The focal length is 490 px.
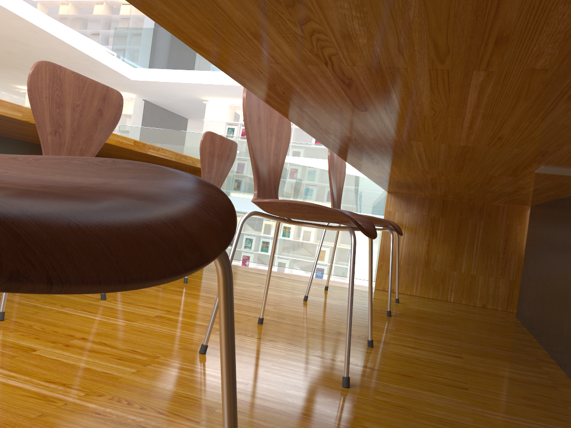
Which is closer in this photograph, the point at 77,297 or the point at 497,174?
the point at 497,174

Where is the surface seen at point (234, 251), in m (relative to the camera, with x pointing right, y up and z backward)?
(-0.13, -0.09, -1.25)

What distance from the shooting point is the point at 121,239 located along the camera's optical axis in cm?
23

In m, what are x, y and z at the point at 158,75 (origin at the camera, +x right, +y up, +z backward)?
(-2.22, 2.42, -8.65)

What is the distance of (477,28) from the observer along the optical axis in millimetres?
435

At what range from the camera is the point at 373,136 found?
104cm

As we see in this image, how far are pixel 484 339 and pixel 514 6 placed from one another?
1678mm

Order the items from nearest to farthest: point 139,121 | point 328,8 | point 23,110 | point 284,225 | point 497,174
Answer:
1. point 328,8
2. point 497,174
3. point 23,110
4. point 284,225
5. point 139,121

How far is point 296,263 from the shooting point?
298cm

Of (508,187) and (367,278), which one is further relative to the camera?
(367,278)

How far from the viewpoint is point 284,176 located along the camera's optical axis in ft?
9.89

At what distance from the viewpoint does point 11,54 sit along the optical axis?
8403mm

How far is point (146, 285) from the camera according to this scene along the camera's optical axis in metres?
0.23

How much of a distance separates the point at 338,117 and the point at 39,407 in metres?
0.71

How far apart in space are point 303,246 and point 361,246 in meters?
0.35

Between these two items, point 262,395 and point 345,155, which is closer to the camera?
point 262,395

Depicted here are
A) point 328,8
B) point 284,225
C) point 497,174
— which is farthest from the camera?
point 284,225

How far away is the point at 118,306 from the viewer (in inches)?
63.0

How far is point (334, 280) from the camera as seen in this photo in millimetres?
9024

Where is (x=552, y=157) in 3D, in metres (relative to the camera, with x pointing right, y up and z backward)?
(0.55, 0.12, -1.03)

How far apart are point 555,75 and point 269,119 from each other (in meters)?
0.98

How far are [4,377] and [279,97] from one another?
722 millimetres

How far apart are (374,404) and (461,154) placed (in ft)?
1.92
